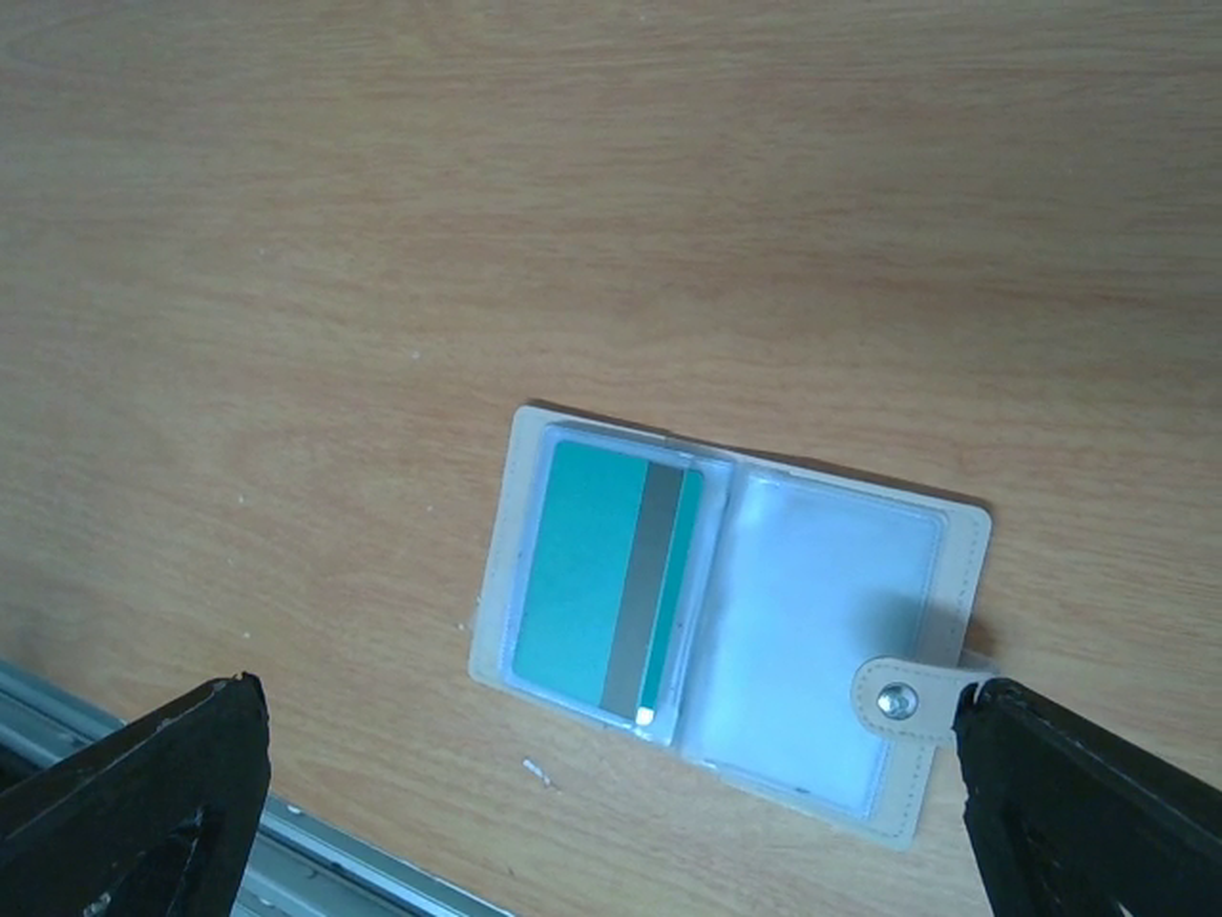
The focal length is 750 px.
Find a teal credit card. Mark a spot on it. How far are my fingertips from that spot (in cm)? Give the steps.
Where the fingertips would meet: at (610, 719), depth ≈ 9.5 cm
Teal credit card: at (617, 520), depth ≈ 25.0 cm
Forward = object depth - fingertip depth = 25.0 - 9.5 = 15.5 cm
Right of the fingertips ≈ 0.3 cm
Down from the fingertips ≈ -1.1 cm
Distance = √(forward² + right² + down²) = √(15.5² + 0.3² + (-1.1)²) = 15.5 cm
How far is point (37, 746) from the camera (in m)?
0.402
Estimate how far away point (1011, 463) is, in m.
0.211
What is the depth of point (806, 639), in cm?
22.9
